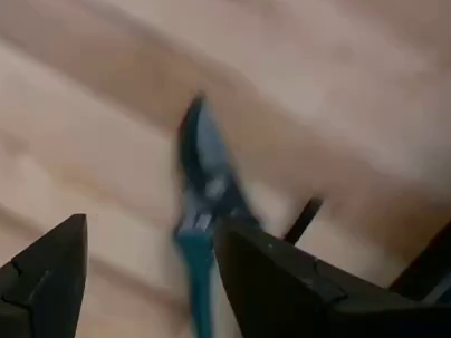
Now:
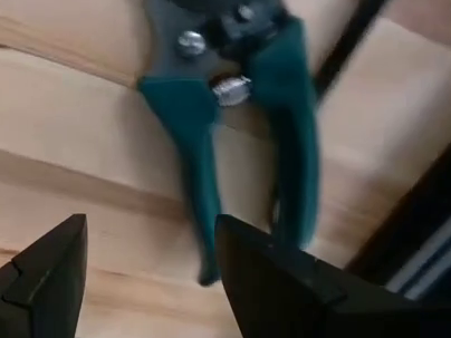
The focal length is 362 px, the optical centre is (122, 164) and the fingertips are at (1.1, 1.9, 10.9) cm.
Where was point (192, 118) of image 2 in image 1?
[201, 258]
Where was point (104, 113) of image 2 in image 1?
[150, 243]
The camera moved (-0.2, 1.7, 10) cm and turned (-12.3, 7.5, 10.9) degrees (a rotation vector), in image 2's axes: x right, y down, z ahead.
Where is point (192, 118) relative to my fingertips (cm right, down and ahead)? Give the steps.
In image 1: (201, 258)
Lens distortion: small
Corrected for the turn = (201, 258) rotated by (12.3, -7.5, -10.9) degrees = (159, 166)
Parallax in y = 166 - 118 = 48 px
Pixels from centre = 166 - 164 = 2 px
Depth = (focal length · move down - pixels from centre · move ahead) / parallax = (362 · 1.7 - 2 · 10) / 48 = (615.4 - 20) / 48 = 595.4 / 48 = 12.4 cm
Right of the camera = (x - centre x) · depth / focal length = (192 - 122) · 12.4 / 362 = 2.4 cm
Down from the camera = (y - centre y) · depth / focal length = (118 - 164) · 12.4 / 362 = -1.6 cm
Offset = (right, down, depth) - fingertips = (2.4, -1.6, 12.4) - (1.1, 1.9, 10.9) = (1.3, -3.5, 1.5) cm
Would the fingertips close on that exact spot? no
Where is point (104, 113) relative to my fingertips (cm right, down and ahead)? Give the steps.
In image 1: (150, 243)
Lens distortion: small
Corrected for the turn = (150, 243) rotated by (12.3, -7.5, -10.9) degrees = (109, 162)
Parallax in y = 162 - 113 = 49 px
Pixels from centre = 162 - 164 = -2 px
Depth = (focal length · move down - pixels from centre · move ahead) / parallax = (362 · 1.7 - (-2) · 10) / 49 = (615.4 - (-20)) / 49 = 635.4 / 49 = 13.0 cm
Right of the camera = (x - centre x) · depth / focal length = (104 - 122) · 13.0 / 362 = -0.6 cm
Down from the camera = (y - centre y) · depth / focal length = (113 - 164) · 13.0 / 362 = -1.8 cm
Offset = (right, down, depth) - fingertips = (-0.6, -1.8, 13.0) - (1.1, 1.9, 10.9) = (-1.7, -3.7, 2.1) cm
Would the fingertips close on that exact spot? no
